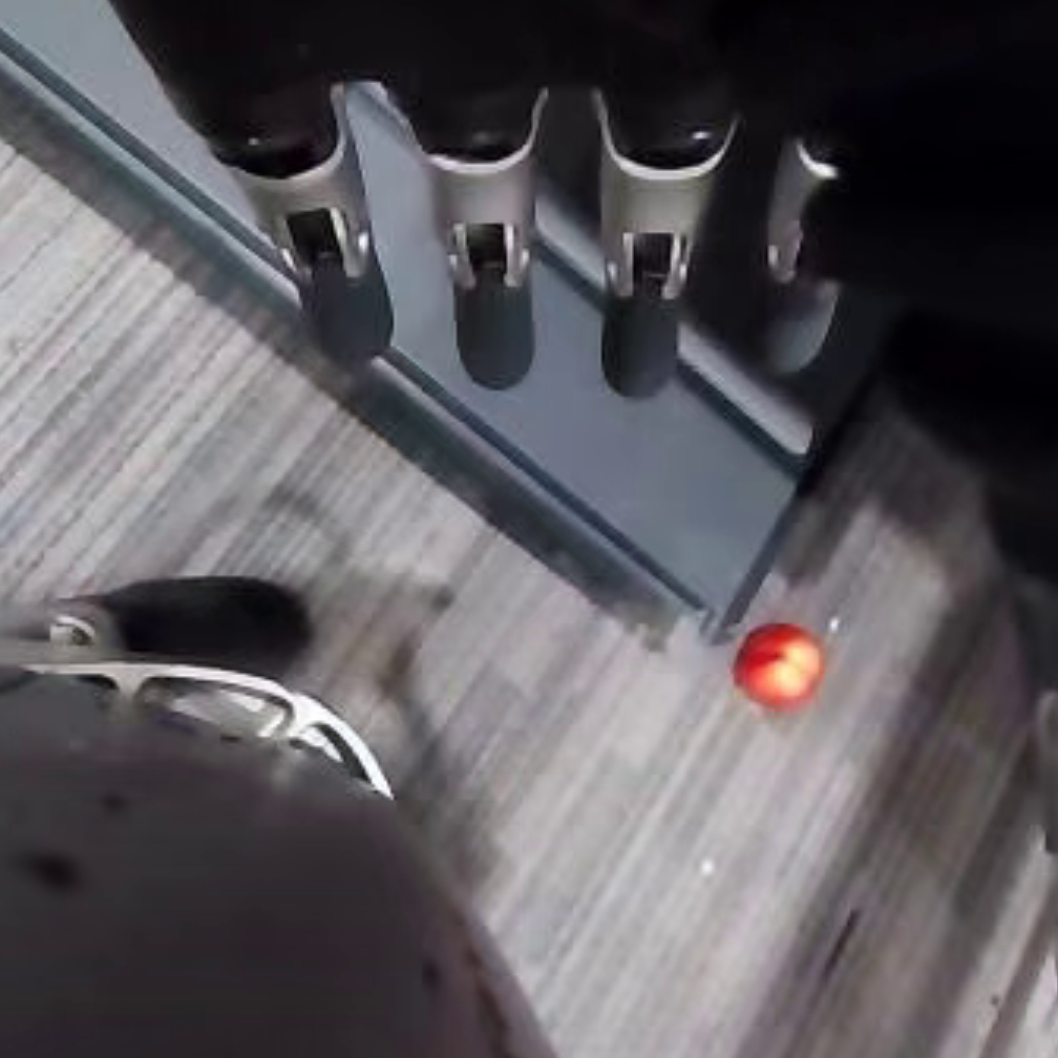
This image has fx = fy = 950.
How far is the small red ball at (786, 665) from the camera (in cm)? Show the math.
True span: about 4.7 cm
Edges: (735, 665), (823, 665)
Apparent span = 823 - 735 = 88 px
Distance from the camera = focal length * true span / apparent span = 950 * 4.7 / 88 = 50.7 cm
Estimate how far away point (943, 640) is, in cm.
59.1
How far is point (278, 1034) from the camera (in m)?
0.07
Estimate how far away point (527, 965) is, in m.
0.49
